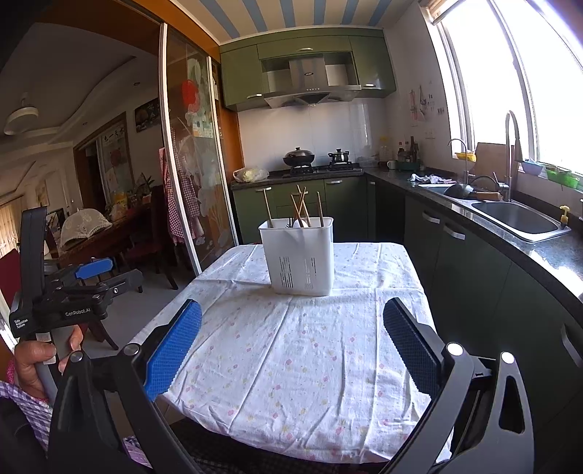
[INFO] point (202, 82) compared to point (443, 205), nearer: Point (443, 205)
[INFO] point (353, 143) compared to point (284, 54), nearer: Point (284, 54)
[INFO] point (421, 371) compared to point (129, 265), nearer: Point (421, 371)
